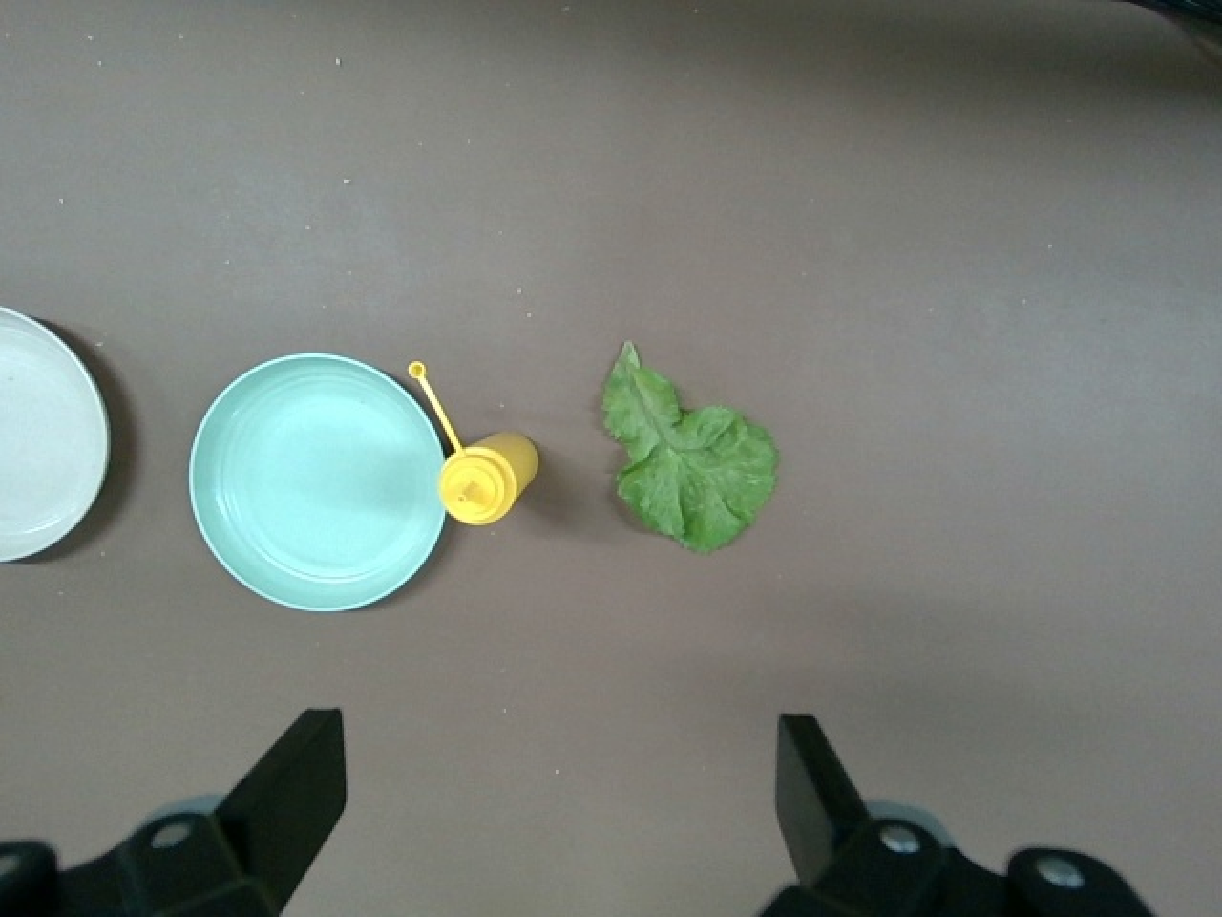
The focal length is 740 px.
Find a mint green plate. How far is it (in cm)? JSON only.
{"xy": [316, 457], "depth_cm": 57.6}
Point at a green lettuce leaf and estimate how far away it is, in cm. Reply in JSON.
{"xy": [697, 478], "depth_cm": 57.3}
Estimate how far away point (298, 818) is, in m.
0.128
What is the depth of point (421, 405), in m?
0.580
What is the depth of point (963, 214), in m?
0.569
